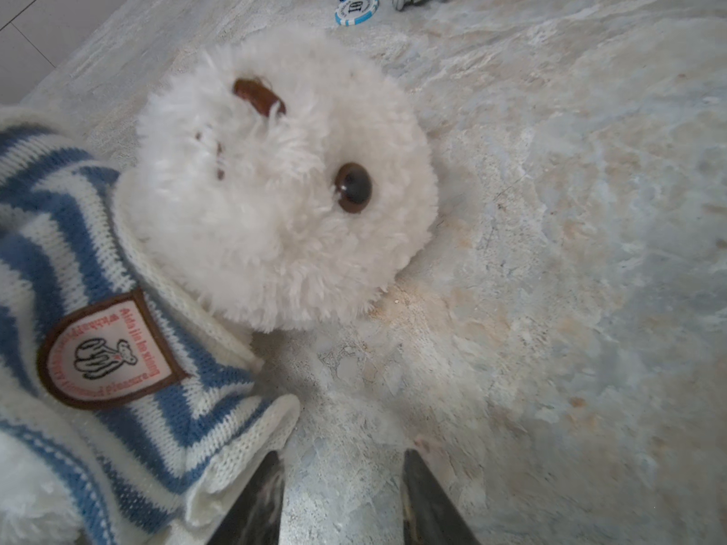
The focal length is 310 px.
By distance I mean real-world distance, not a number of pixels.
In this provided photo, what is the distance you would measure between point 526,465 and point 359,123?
0.456 feet

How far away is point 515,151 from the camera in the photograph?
0.195 metres

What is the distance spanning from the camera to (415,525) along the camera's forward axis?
0.255ft

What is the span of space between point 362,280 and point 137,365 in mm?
83

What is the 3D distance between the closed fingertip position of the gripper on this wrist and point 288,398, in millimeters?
49

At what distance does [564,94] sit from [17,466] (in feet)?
0.974

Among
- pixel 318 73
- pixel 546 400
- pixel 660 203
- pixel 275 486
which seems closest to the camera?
pixel 275 486

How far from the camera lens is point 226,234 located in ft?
0.304

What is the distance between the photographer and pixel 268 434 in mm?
117

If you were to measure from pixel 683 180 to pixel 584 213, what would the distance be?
0.149 feet

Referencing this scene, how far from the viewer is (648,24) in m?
0.219

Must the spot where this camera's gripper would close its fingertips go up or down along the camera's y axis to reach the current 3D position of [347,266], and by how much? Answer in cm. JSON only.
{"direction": "up", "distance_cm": 5.8}

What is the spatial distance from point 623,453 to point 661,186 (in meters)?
0.123

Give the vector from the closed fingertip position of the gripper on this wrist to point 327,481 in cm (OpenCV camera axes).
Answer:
(-0.7, 3.2, 4.2)

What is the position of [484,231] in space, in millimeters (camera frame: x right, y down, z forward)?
(64, -19, 175)

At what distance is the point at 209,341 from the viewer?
10.9 centimetres

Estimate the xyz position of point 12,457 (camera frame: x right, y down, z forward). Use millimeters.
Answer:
(-97, 47, 73)

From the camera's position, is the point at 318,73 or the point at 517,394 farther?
the point at 517,394

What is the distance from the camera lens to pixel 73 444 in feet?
0.262

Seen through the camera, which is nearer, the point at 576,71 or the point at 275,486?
the point at 275,486

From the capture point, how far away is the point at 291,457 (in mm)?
139

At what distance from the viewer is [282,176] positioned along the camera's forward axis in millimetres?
90

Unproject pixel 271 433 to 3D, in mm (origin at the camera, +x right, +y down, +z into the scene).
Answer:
(-39, 63, 121)

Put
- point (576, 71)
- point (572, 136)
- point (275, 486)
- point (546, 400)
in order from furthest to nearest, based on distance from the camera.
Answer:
point (576, 71), point (572, 136), point (546, 400), point (275, 486)

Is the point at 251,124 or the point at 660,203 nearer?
the point at 251,124

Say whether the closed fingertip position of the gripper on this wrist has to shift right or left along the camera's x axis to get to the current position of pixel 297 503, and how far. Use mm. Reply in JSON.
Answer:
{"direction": "left", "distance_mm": 20}

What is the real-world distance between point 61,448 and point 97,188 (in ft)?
0.261
